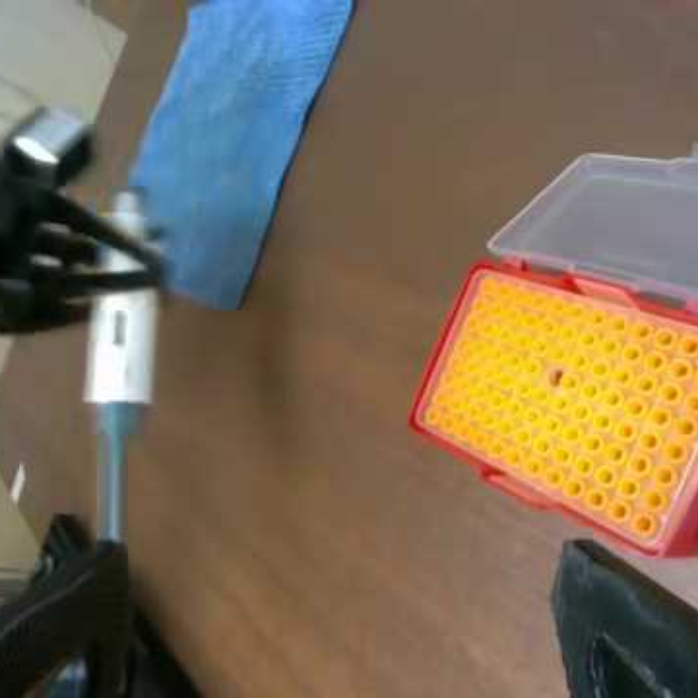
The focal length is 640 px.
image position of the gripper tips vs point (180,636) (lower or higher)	higher
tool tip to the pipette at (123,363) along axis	9.1 inches
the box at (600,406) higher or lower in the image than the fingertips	higher
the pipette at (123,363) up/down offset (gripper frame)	down 3.8 inches
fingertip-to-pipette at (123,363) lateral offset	left 4.9 inches
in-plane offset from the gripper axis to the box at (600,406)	right 3.7 inches, then down 2.2 inches
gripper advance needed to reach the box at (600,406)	5.1 inches
